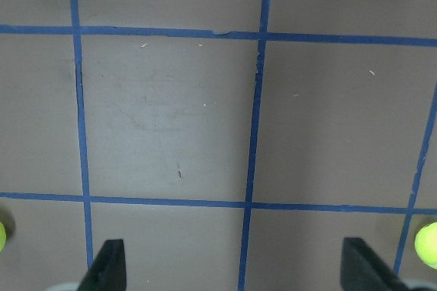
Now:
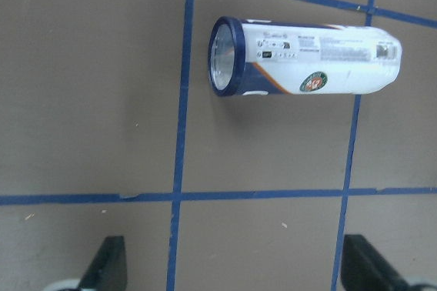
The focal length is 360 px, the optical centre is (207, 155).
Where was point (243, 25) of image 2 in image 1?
out of view
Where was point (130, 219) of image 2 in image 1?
[221, 53]
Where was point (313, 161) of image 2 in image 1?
[410, 5]
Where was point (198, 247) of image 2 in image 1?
[281, 85]
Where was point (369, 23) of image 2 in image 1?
out of view
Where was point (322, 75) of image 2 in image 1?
out of view
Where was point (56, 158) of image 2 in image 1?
out of view
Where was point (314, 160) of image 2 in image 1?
[411, 4]
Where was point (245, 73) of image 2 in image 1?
out of view
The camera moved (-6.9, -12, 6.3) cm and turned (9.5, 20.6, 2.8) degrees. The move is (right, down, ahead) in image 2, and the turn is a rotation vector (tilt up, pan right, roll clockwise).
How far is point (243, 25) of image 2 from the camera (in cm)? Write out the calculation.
Match in image 1: out of view, so can't triangulate
Depth by eye ≈ 33.9 cm
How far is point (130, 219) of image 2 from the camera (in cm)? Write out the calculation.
Match in image 1: (221, 53)
Lens distortion: small
Corrected for the turn = (221, 53) rotated by (-9.5, -20.6, -2.8) degrees = (85, 115)
Shift in y = 115 - 219 = -104 px
Pixels from centre = 115 - 155 = -40 px
Depth = (focal length * move down - pixels from centre * move ahead) / shift = (360 * (-12) - (-40) * 6.3) / (-104) = (-4320 - (-252)) / (-104) = -4068 / (-104) = 39.1 cm
